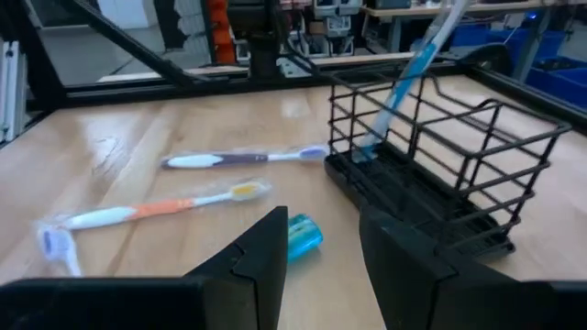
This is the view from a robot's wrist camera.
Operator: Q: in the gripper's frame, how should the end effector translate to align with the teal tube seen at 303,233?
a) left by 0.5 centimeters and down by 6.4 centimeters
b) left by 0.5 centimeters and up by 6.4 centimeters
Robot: a) left by 0.5 centimeters and down by 6.4 centimeters
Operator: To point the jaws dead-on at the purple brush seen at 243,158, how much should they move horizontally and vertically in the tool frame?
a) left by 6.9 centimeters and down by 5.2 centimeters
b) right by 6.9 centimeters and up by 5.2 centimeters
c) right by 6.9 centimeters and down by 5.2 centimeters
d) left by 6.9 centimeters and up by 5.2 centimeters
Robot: a) left by 6.9 centimeters and down by 5.2 centimeters
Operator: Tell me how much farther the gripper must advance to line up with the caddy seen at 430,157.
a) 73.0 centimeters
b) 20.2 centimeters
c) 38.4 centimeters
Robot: b) 20.2 centimeters
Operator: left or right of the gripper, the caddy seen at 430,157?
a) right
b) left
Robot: a) right
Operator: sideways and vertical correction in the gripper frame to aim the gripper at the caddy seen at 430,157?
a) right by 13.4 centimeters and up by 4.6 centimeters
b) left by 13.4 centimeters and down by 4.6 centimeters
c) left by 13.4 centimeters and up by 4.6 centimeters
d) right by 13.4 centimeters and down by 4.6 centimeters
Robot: d) right by 13.4 centimeters and down by 4.6 centimeters
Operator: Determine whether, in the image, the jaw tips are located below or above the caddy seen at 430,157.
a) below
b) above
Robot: a) below
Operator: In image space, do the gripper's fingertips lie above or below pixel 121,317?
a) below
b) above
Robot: b) above
